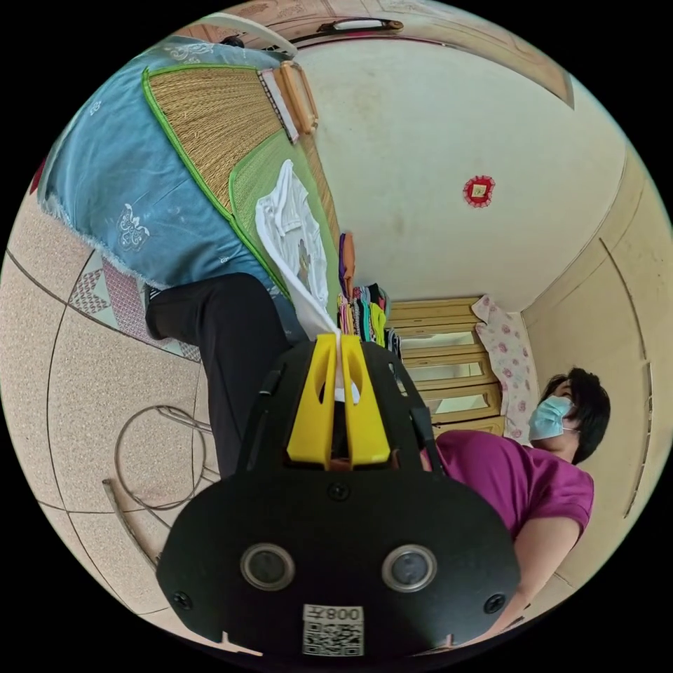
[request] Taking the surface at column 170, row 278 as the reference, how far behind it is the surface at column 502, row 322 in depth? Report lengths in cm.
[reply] 185 cm
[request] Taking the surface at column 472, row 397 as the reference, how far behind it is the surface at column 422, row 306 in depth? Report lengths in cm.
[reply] 56 cm
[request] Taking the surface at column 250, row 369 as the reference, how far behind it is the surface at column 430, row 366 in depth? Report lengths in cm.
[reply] 213 cm
